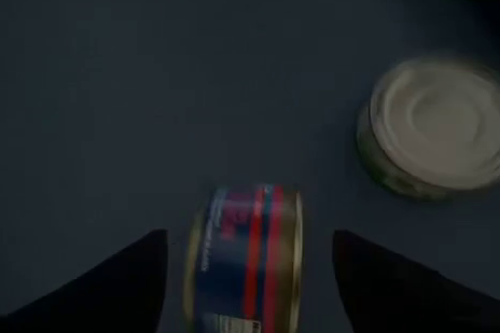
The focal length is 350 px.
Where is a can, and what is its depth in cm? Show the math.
Position in the image: (241, 286)
Opposite edges: (186, 270), (300, 277)
Span in pixels = √((300 - 186)² + (277 - 270)²) = 114 px
Actual span ≈ 4.3 cm
Depth = focal length × actual span / span in pixels = 350 × 4.3 / 114 = 13.2 cm
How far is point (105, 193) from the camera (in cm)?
23.6
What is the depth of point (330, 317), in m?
0.199
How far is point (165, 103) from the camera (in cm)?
25.4
